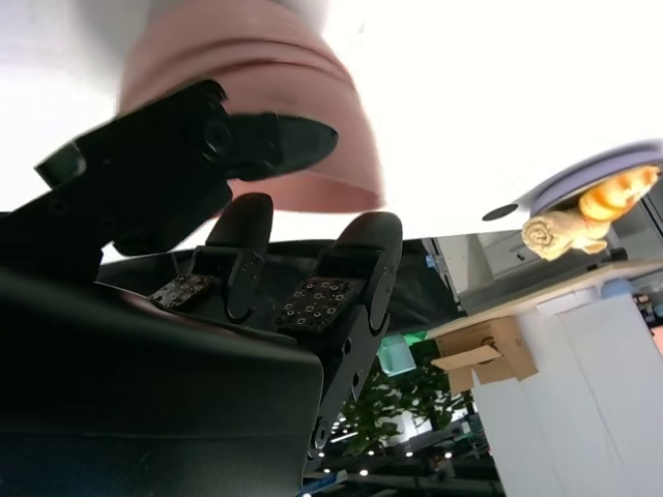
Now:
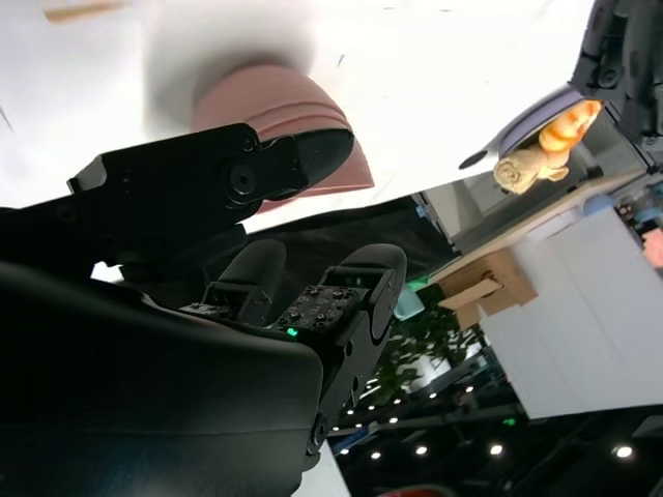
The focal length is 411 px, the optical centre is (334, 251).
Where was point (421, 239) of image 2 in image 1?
[425, 290]
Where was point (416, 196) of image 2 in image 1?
[428, 242]
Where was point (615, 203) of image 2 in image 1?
[634, 291]
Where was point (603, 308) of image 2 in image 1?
[607, 400]
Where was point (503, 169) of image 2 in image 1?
[534, 228]
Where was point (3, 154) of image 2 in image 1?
out of view
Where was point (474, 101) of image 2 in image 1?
[517, 141]
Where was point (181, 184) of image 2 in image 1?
on the gripper
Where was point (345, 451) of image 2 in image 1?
[307, 495]
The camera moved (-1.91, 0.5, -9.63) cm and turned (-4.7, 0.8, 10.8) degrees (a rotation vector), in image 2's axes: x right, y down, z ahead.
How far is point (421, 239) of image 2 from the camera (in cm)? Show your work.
Same point in image 1: (425, 290)
Lens distortion: small
With the camera's turn undone = (425, 290) rotated by (4.7, -0.8, -10.8) degrees = (421, 239)
Disparity in x = 421 - 421 = 0 px, too small to triangulate
Depth: about 122.9 cm
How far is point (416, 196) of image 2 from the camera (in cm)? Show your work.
Same point in image 1: (428, 242)
Lens distortion: small
With the camera's turn undone = (428, 242) rotated by (4.7, -0.8, -10.8) degrees = (416, 191)
Disparity in y = 191 - 196 = -5 px, too small to triangulate
Depth: about 126.0 cm
